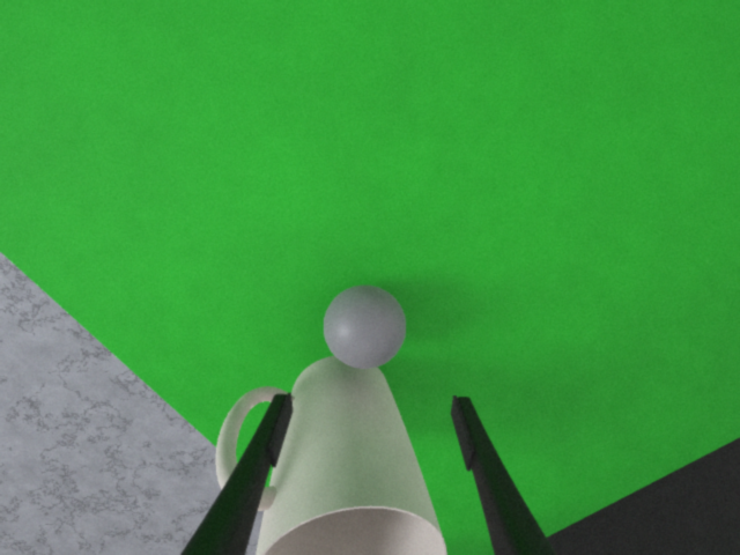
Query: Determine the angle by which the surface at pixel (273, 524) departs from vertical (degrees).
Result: 1 degree
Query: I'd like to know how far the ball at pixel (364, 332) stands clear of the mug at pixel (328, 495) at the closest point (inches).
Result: 0.5in
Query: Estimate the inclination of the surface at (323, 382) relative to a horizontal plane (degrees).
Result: 86 degrees
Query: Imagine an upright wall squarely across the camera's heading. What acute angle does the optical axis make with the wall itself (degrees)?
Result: 21 degrees
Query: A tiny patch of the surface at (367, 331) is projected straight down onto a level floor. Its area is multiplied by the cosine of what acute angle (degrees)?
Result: 22 degrees
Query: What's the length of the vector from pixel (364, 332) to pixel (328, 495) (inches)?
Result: 3.2in
